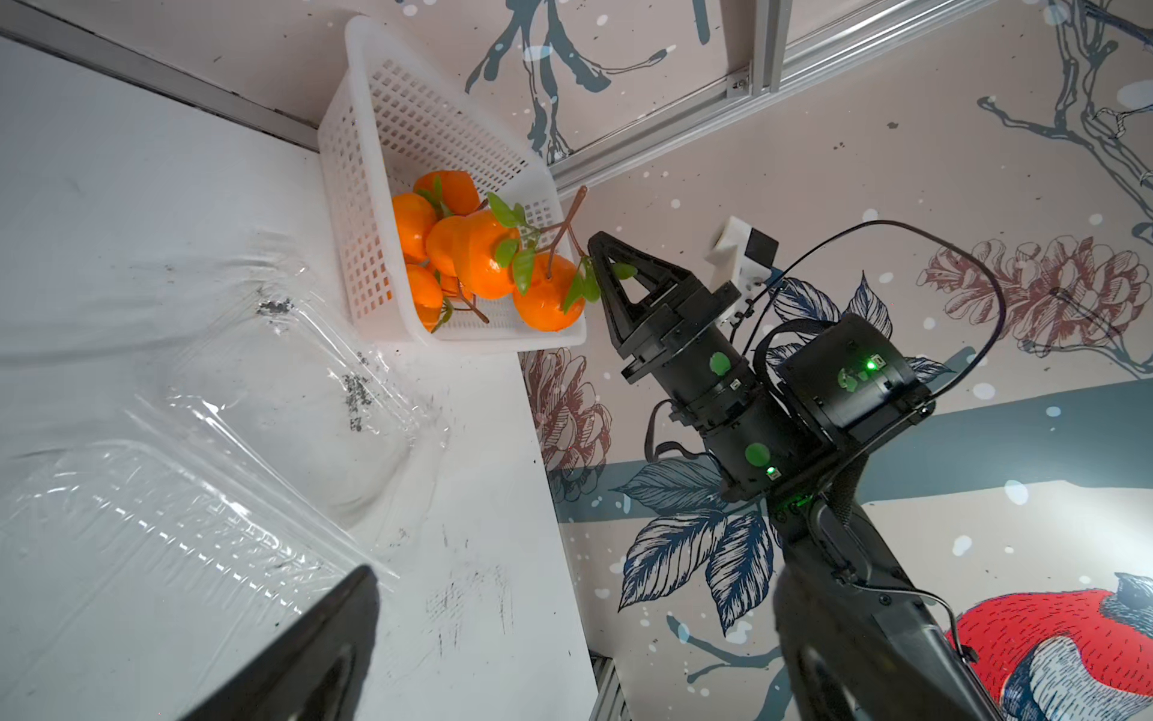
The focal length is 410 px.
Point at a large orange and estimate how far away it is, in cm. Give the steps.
Position in the image: (486, 279)
Edge pixels: (481, 296), (489, 210)
Size in pixels = sqrt((489 - 481)^2 + (296 - 210)^2) = 86 px
True size ≈ 7.1 cm
Distance = focal length * true size / size in pixels = 410 * 7.1 / 86 = 33.8 cm
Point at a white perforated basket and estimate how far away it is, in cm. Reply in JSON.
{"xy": [402, 126], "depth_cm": 42.1}
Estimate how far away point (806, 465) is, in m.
0.264
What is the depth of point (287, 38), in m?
0.319
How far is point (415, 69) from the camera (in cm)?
37.2
